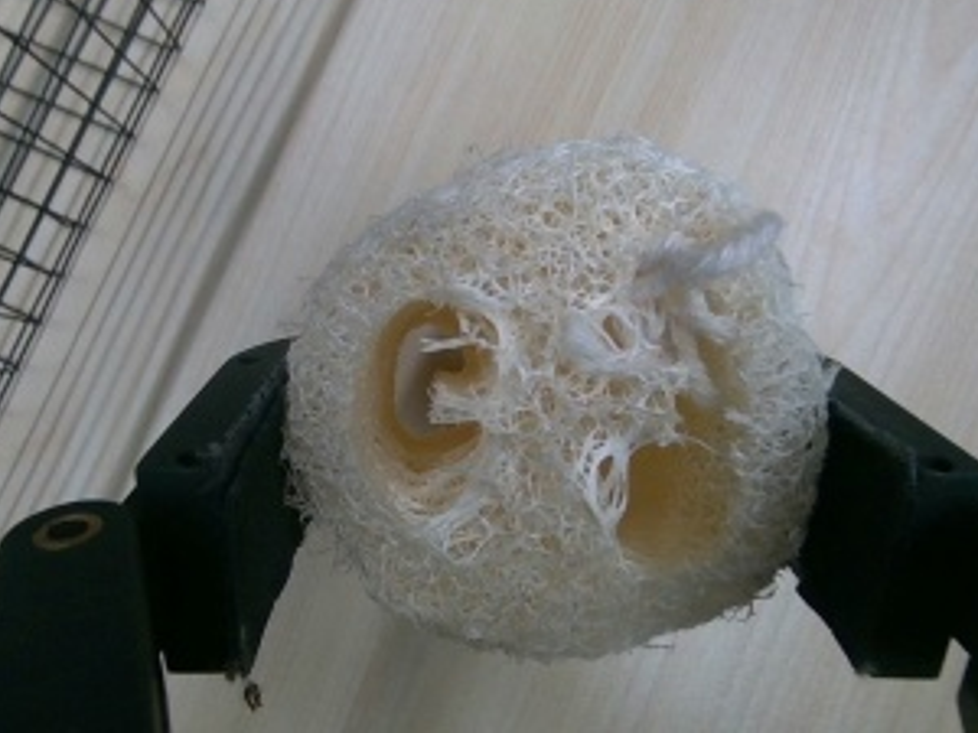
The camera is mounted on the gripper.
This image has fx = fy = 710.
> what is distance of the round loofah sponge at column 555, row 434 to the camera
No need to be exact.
6 cm
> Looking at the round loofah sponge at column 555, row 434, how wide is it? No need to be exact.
5 cm
